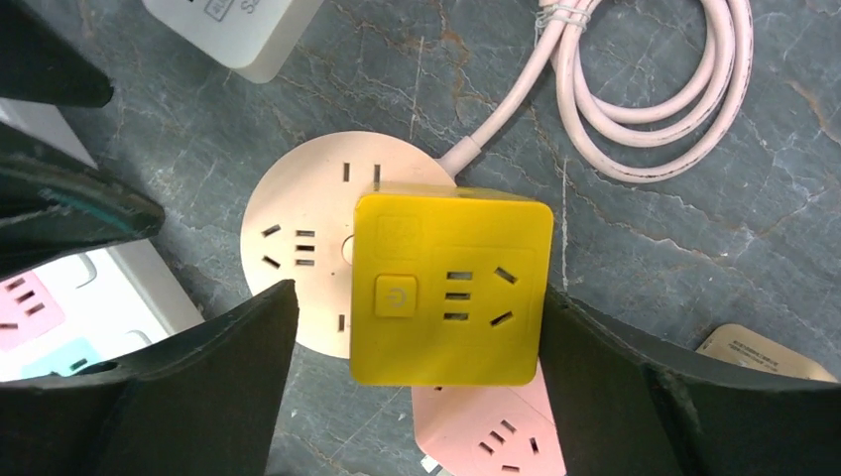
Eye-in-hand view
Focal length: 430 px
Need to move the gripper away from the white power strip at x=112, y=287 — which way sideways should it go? right
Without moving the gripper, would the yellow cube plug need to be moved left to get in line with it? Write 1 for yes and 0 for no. 1
